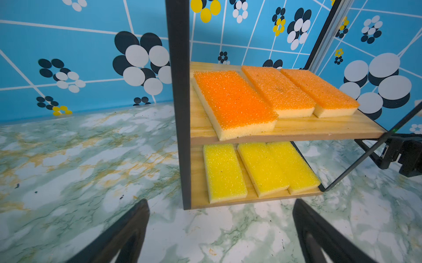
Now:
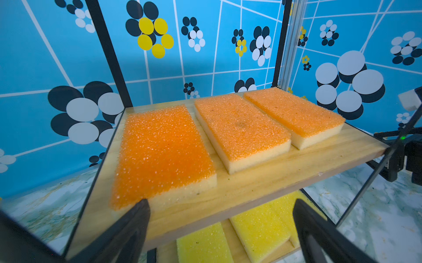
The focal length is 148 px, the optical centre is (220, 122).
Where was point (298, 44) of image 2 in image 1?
[336, 35]
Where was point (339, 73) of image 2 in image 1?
[368, 74]
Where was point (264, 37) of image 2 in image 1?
[303, 21]
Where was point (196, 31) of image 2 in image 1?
[242, 2]
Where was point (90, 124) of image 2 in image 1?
[140, 70]
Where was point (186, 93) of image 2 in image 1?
[219, 61]
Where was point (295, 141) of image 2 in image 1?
[317, 111]
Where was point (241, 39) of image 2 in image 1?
[282, 18]
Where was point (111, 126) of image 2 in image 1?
[155, 76]
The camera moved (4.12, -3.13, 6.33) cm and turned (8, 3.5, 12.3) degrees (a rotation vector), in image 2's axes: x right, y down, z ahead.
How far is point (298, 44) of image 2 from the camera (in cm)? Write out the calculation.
Match in image 1: (336, 35)
Lens distortion: small, but non-square pixels can throw off triangulation
Depth by eye ≈ 65.4 cm
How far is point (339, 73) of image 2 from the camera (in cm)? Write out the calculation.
Match in image 1: (368, 74)
Lens distortion: small
With the camera's turn undone = (368, 74) rotated by (-8, -3.5, -12.3) degrees = (335, 72)
Shift in x = 335 - 339 = -4 px, too small to triangulate
Depth by eye ≈ 56.4 cm
